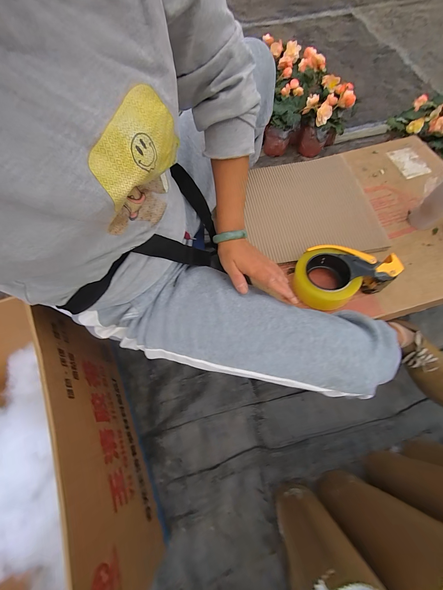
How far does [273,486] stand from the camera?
0.50 meters

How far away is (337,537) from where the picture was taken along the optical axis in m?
0.32

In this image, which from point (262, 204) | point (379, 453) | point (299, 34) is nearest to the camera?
point (379, 453)

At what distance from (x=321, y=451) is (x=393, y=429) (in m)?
0.18

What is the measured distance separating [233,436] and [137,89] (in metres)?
0.61

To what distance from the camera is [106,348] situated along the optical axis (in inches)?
23.63

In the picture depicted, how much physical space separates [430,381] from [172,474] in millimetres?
608

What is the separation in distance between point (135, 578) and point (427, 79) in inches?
76.06

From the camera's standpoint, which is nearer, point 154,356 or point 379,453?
point 154,356

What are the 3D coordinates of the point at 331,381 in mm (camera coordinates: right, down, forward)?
(137, 108, 289)

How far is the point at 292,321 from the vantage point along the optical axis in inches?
12.39

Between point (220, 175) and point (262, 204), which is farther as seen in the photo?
point (262, 204)

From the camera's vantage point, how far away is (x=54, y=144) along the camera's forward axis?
0.444ft

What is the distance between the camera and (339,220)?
603mm

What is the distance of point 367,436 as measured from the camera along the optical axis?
0.54 m

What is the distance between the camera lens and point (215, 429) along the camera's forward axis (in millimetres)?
548

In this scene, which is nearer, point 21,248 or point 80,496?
point 21,248

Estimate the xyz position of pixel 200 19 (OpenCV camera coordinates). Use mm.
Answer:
(-19, -248, 209)

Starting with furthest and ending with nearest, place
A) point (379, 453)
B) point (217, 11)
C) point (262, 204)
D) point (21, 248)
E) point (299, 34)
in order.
1. point (299, 34)
2. point (262, 204)
3. point (379, 453)
4. point (217, 11)
5. point (21, 248)

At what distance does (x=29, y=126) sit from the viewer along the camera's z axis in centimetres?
12.6

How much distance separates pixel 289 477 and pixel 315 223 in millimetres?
644

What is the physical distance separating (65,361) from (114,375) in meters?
0.19

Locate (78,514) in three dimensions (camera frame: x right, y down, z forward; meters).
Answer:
(-0.172, 0.263, 0.279)
